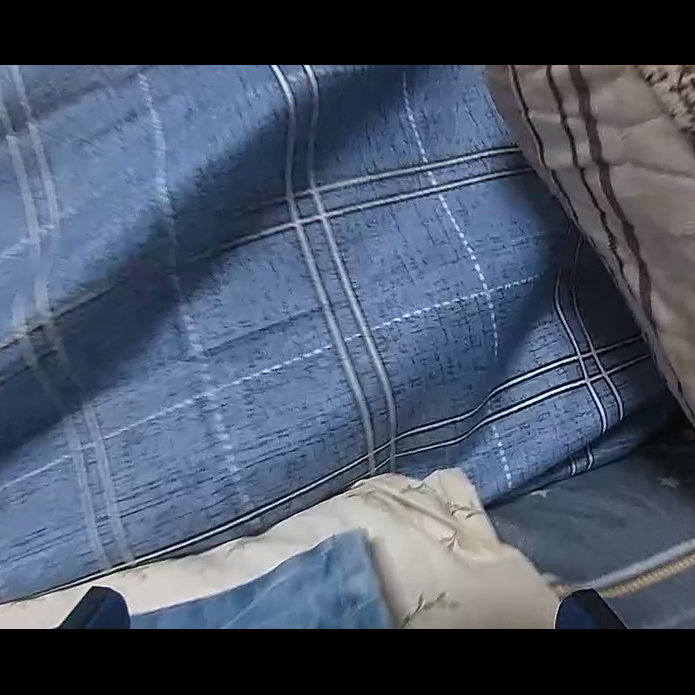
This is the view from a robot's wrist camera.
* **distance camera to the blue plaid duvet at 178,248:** 25.2 cm.
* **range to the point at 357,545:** 20.7 cm.
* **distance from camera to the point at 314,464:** 26.3 cm.
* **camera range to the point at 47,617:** 21.6 cm.
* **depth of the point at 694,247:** 16.8 cm.
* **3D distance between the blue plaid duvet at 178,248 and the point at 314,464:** 13.2 cm.
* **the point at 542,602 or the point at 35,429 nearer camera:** The point at 542,602.
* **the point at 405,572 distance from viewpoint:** 20.8 cm.
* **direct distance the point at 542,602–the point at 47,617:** 25.1 cm.
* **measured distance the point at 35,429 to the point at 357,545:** 18.4 cm.
